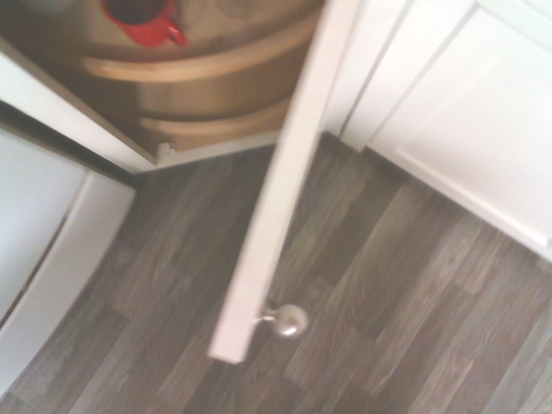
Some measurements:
### Point to the round silver knob, then give the depth in inches.
(289, 322), 13.6 inches

### Report the point-to-point distance between point (501, 185) and point (291, 93). [inches]
Going straight from point (501, 185) to point (291, 93) covers 15.6 inches.

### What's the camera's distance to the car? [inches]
I don't see the car anywhere in the frame.

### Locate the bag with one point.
I can't find the bag in this picture.

